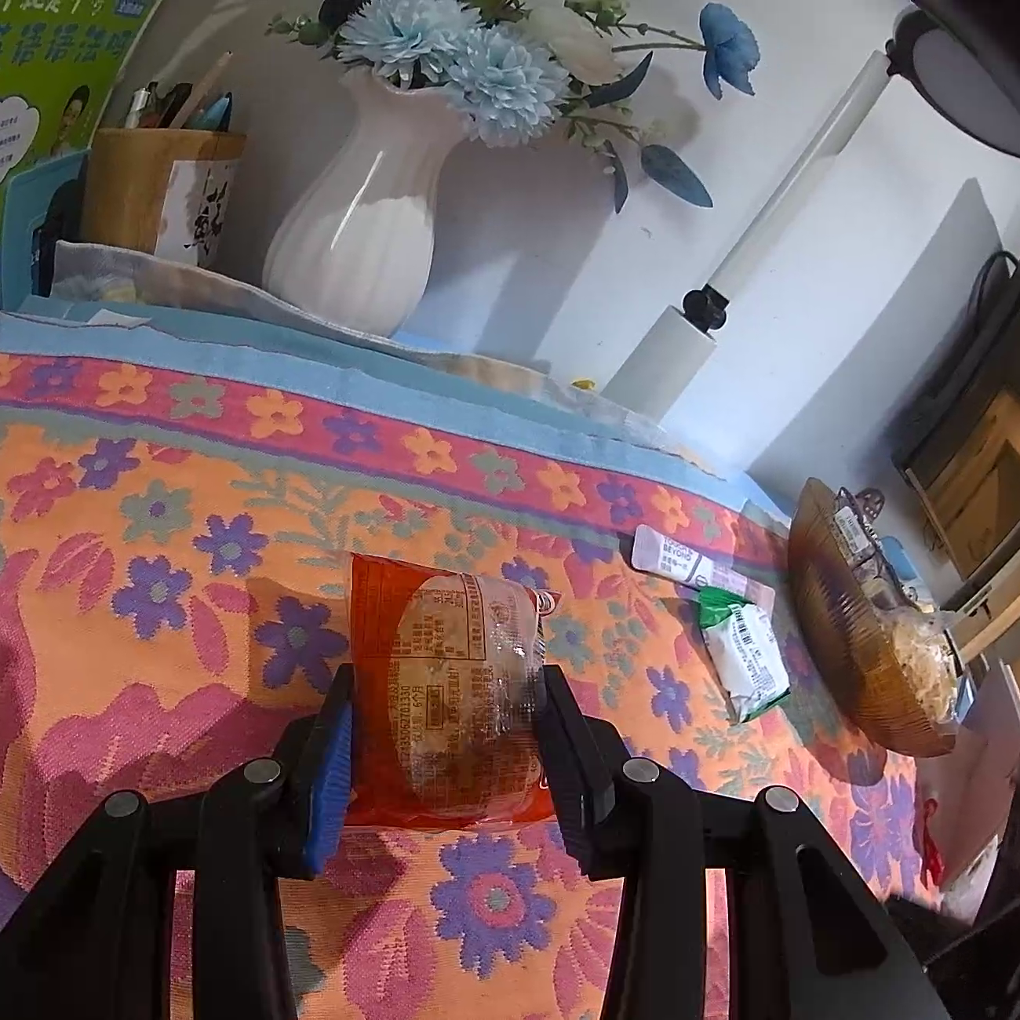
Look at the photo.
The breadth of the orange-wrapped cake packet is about 0.043 metres.
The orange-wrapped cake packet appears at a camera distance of 0.106 metres.
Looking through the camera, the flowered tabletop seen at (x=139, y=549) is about 0.136 metres away.
